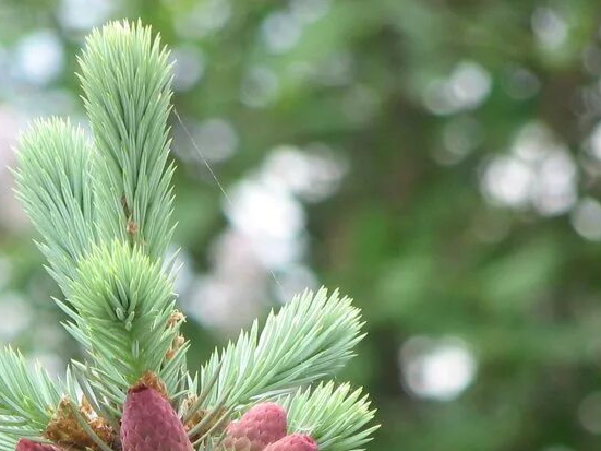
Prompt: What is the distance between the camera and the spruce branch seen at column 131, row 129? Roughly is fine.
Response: 0.64 meters.

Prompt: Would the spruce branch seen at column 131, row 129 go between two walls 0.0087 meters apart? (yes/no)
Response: No.

